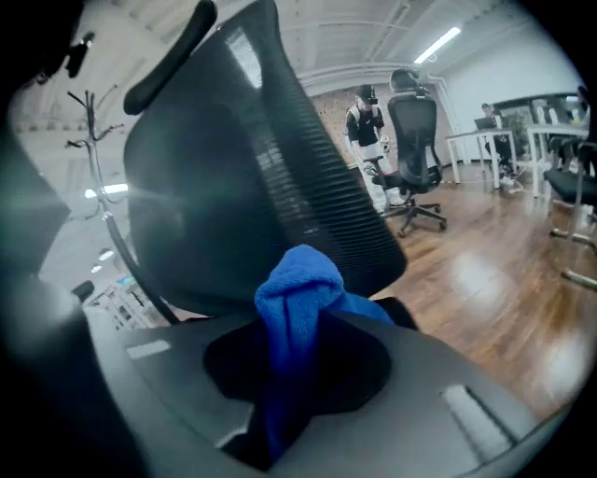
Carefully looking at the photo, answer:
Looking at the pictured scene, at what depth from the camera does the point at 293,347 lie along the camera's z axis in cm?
7.5

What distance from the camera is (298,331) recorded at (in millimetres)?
76

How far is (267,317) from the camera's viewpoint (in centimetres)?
7.6

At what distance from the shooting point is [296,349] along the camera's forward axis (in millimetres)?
74

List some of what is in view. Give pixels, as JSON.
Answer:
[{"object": "standing person", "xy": [366, 117]}, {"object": "blue cloth", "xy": [298, 285]}]

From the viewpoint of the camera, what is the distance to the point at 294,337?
0.249 ft

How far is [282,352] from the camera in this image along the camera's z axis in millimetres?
74

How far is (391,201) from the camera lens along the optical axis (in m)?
1.560
